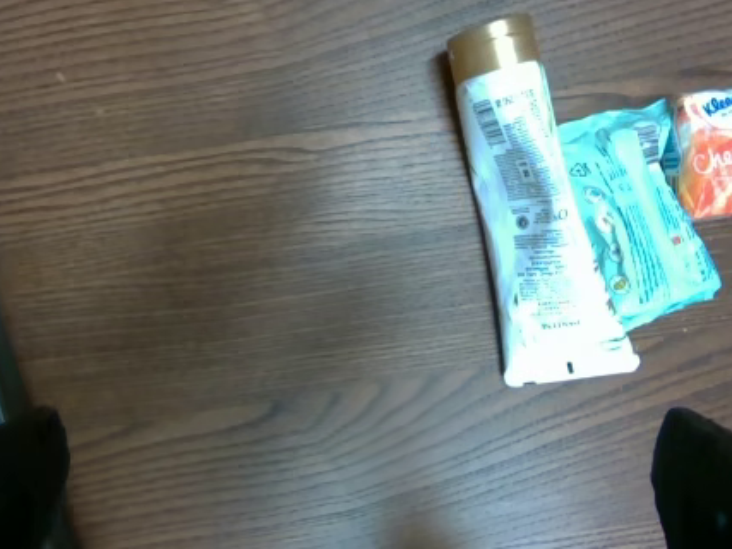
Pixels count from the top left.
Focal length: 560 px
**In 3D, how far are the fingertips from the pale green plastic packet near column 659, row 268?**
around 28.5 cm

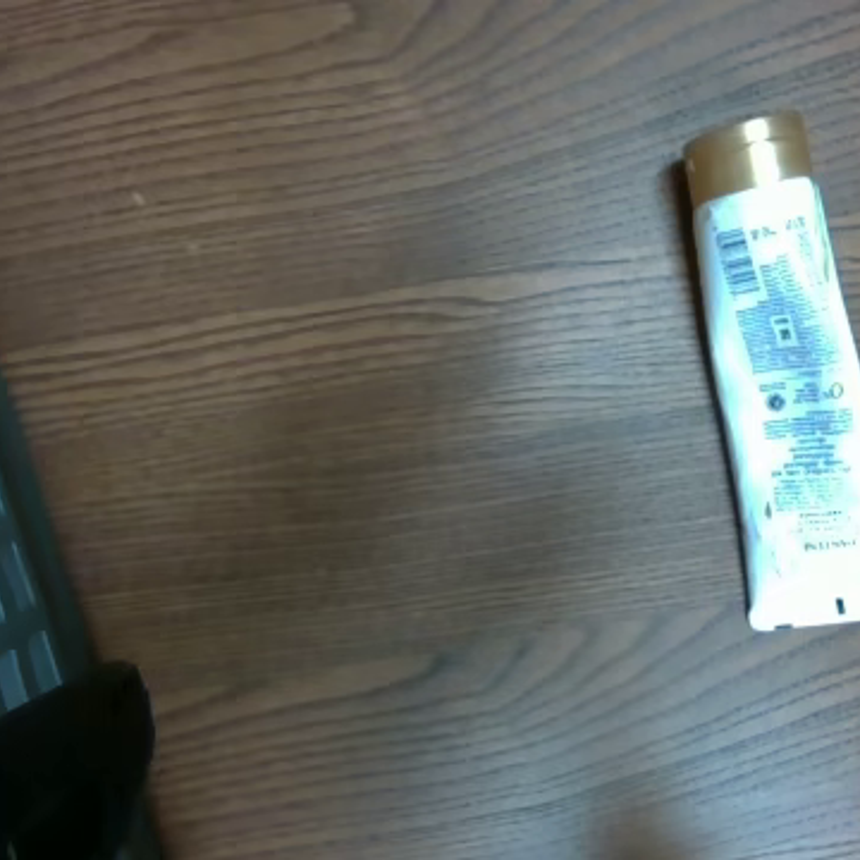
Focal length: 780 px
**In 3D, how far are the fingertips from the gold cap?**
around 25.3 cm

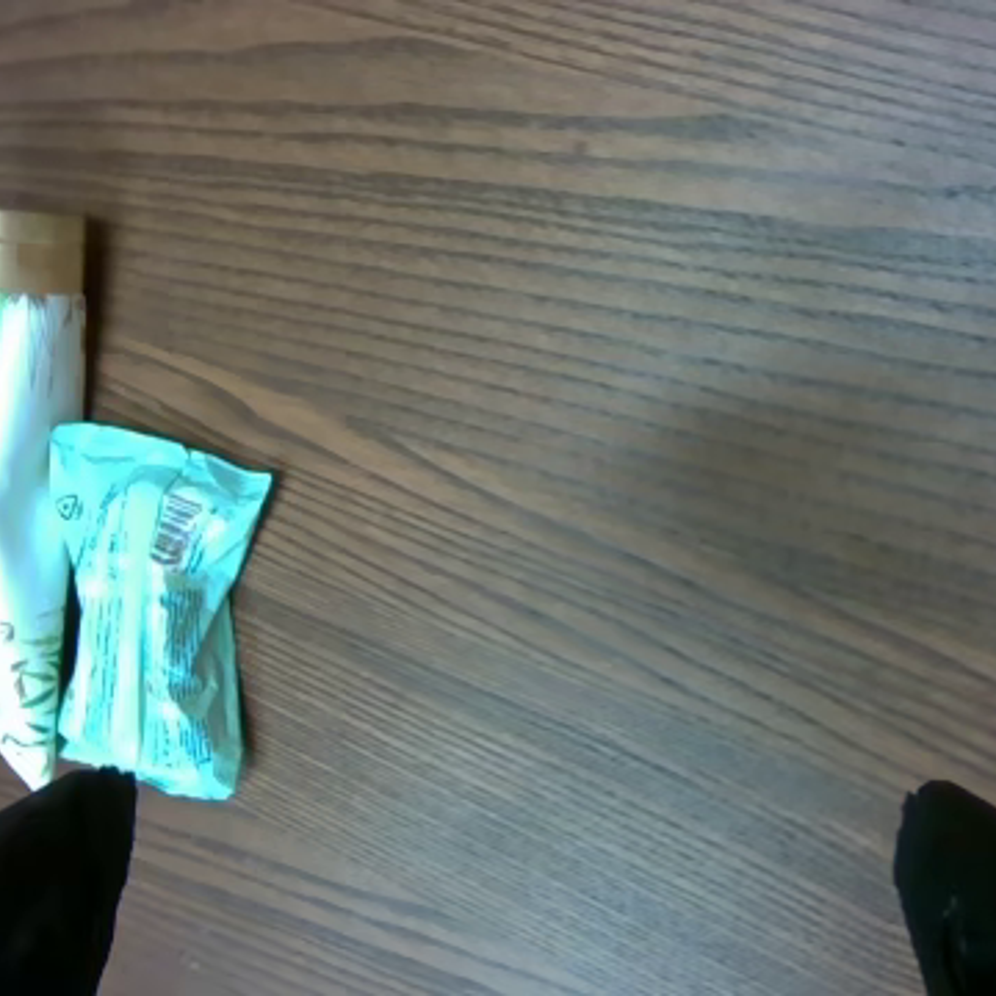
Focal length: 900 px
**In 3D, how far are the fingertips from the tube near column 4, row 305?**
around 26.7 cm

